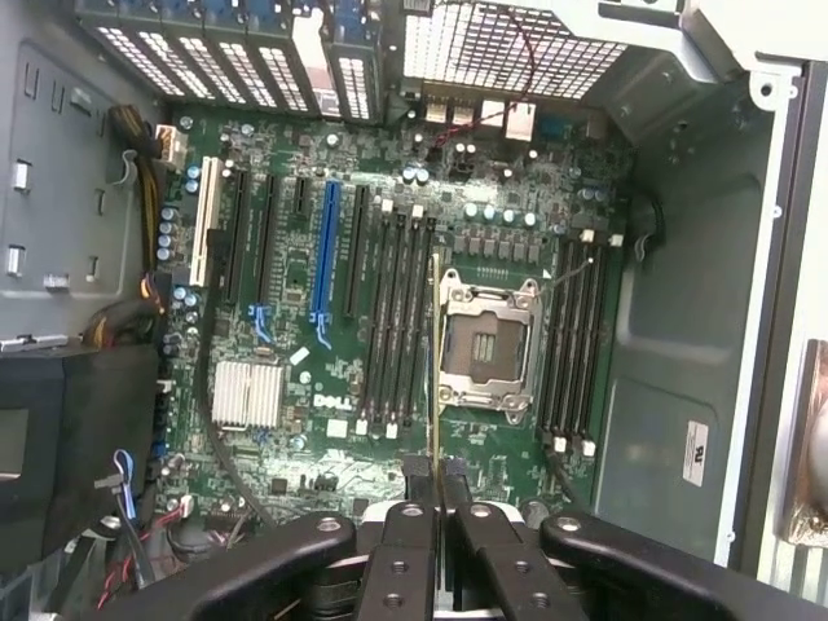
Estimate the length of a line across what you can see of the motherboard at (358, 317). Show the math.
True size: about 30.8 cm
Edge pixels: (171, 311), (612, 326)
Size in pixels = sqrt((612 - 171)^2 + (326 - 311)^2) = 441 px
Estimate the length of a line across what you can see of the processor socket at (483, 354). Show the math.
True size: about 8.4 cm
Edge pixels: (477, 407), (493, 288)
Size in pixels = sqrt((493 - 477)^2 + (407 - 288)^2) = 120 px
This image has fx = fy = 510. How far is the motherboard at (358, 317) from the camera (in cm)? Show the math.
Depth = focal length * true size / size in pixels = 510 * 30.8 / 441 = 35.6 cm
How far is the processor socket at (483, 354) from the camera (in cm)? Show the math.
Depth = focal length * true size / size in pixels = 510 * 8.4 / 120 = 35.7 cm
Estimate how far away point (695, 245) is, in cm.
27.9
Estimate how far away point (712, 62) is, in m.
0.22
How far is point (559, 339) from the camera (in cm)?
35.9
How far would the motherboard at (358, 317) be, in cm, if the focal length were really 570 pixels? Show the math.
Depth = focal length * true size / size in pixels = 570 * 30.8 / 441 = 39.8 cm
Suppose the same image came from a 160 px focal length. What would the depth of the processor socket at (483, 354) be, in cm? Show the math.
Depth = focal length * true size / size in pixels = 160 * 8.4 / 120 = 11.2 cm
